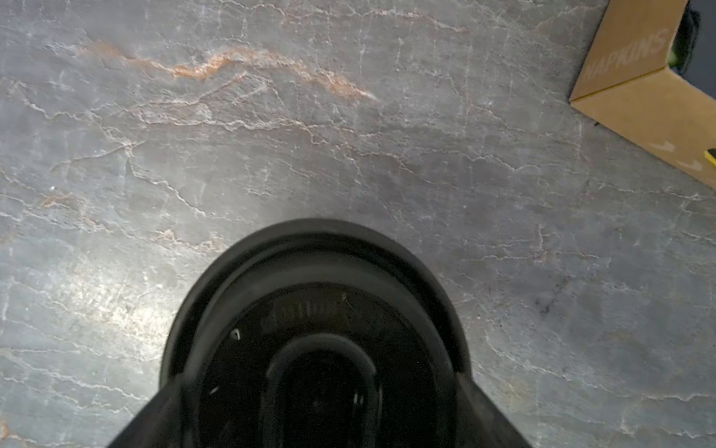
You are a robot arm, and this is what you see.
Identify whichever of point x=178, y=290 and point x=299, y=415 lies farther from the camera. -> point x=178, y=290
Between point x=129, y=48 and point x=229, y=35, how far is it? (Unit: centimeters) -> 5.9 cm
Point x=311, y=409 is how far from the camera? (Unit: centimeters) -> 9.4 cm
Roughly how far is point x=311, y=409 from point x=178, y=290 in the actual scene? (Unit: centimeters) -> 14.0 cm
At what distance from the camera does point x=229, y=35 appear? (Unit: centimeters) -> 19.7 cm
